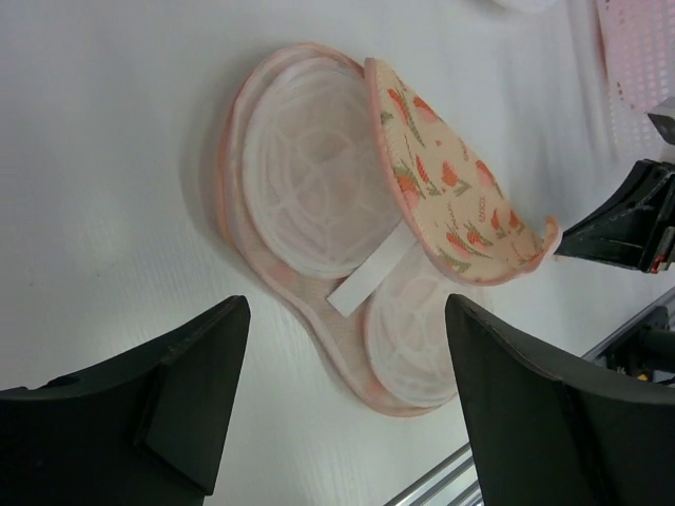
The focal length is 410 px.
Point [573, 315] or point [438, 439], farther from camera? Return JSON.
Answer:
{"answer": "point [573, 315]"}
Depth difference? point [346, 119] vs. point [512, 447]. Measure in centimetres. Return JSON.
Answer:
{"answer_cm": 21.1}
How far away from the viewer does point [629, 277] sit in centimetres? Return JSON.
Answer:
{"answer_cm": 61.7}
